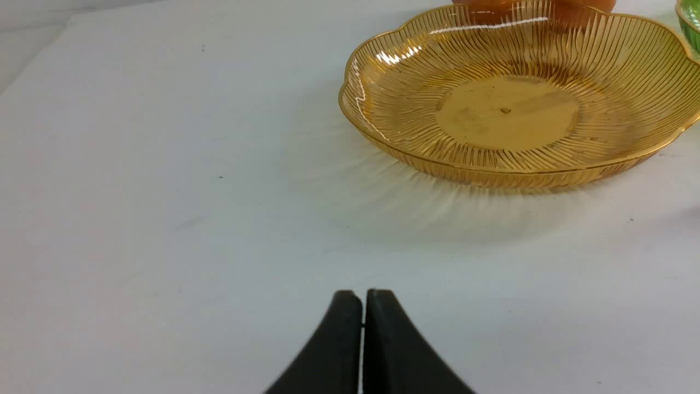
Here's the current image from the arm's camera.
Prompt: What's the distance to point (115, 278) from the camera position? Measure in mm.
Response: 297 mm

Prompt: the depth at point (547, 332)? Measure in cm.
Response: 24.0 cm

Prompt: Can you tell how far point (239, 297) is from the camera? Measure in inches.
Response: 10.8 in

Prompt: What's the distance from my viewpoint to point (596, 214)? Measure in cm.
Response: 29.5 cm

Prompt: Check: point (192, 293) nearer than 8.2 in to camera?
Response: no

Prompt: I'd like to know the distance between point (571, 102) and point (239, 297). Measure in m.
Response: 0.277 m

